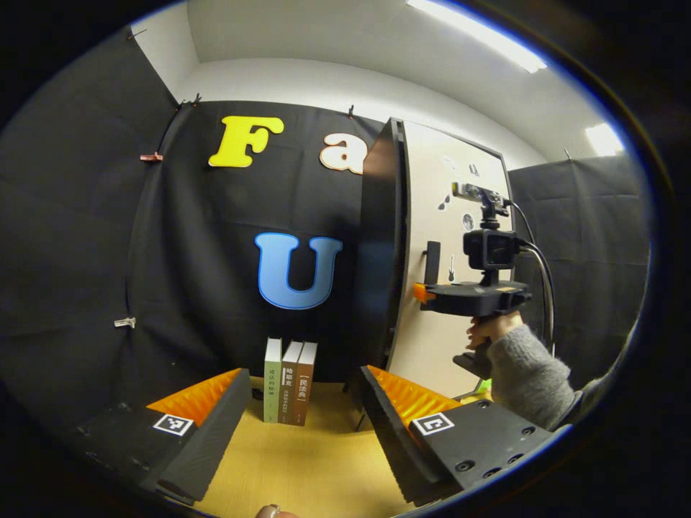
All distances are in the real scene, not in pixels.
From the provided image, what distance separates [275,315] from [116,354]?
0.66 metres

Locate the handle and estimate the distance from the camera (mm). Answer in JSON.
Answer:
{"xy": [432, 262], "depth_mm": 447}

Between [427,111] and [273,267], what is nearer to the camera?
[273,267]

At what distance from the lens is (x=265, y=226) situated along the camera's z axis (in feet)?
2.67

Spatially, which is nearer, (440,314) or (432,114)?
(440,314)

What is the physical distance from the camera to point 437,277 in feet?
1.47

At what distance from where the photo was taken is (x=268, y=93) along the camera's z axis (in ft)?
2.89

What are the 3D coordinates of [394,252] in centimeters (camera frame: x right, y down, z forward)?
(10.3, -1.6, 47.8)

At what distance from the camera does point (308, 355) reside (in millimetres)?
538

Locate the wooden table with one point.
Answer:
[306,461]

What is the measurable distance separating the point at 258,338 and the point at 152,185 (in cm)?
82.2

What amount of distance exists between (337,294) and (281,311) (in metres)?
0.23

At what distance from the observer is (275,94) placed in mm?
892

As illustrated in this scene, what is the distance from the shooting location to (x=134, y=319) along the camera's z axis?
1.834 feet

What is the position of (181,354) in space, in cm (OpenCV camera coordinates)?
(-63.6, 44.5, 67.6)

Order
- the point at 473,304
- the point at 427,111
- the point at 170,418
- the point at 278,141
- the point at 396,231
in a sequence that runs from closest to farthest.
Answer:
the point at 170,418 < the point at 473,304 < the point at 396,231 < the point at 278,141 < the point at 427,111

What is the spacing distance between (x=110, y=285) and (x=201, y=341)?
440 mm

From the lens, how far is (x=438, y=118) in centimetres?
125.5

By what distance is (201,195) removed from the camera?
72.5 cm
